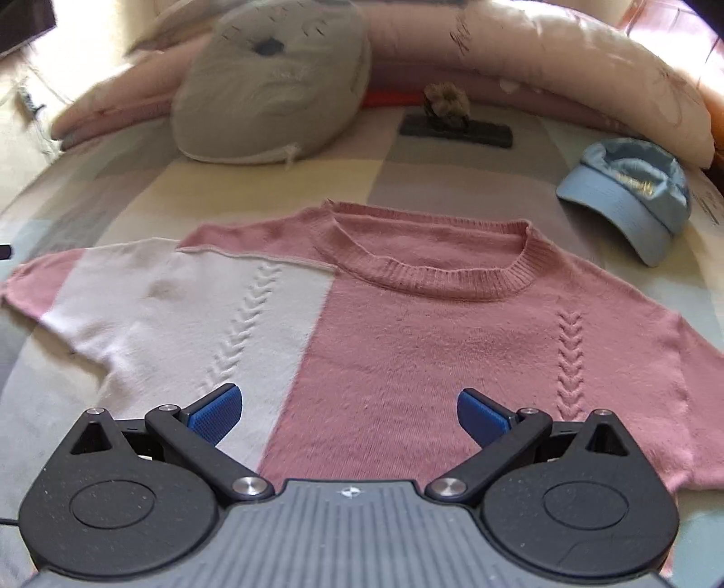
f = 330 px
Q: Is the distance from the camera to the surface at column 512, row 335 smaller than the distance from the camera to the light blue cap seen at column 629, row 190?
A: Yes
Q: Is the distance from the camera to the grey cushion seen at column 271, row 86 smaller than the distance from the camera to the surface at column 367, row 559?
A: No
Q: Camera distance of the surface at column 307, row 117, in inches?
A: Around 14.5 in
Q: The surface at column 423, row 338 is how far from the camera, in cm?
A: Around 22.1 cm
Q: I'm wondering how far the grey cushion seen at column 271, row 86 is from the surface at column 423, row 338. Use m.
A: Around 0.381 m
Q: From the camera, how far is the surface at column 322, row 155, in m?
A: Around 0.400 m
